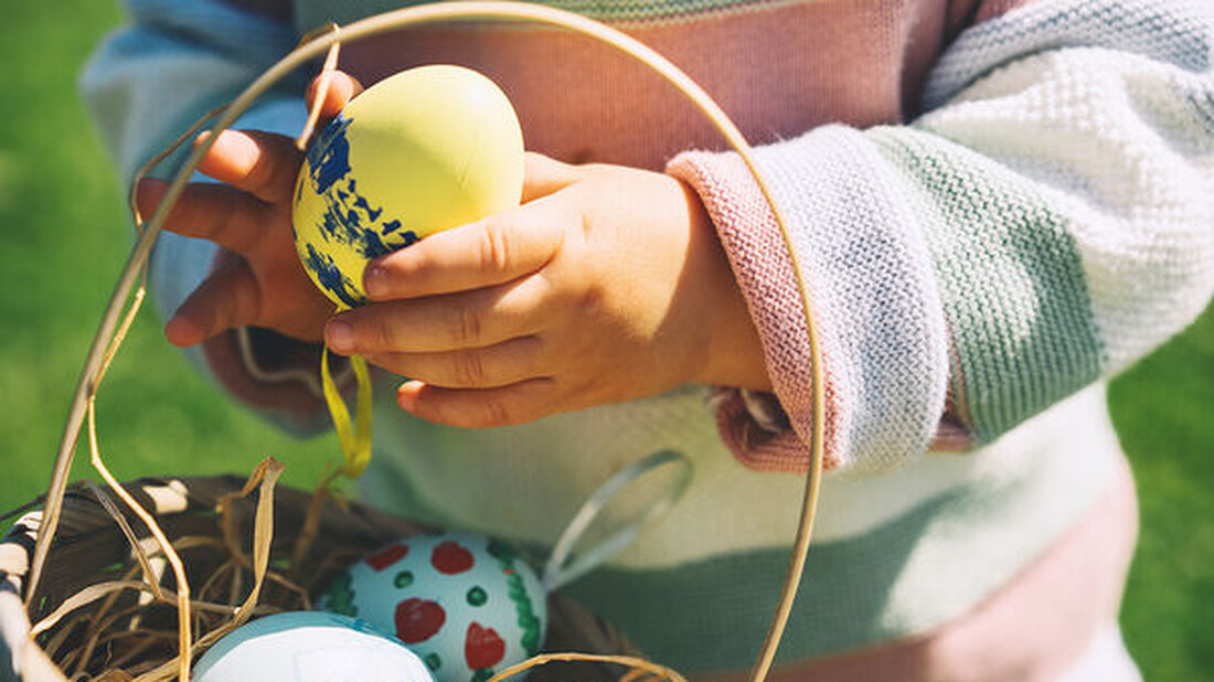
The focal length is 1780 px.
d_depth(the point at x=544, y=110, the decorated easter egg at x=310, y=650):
64 millimeters
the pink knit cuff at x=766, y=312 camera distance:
427 millimeters
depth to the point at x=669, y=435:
488 millimeters
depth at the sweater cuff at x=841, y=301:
431 millimeters
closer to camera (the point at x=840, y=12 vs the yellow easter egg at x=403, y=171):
the yellow easter egg at x=403, y=171
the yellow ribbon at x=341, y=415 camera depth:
452 millimeters
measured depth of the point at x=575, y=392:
432 millimeters
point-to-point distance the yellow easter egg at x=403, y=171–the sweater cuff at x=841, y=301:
112 millimeters
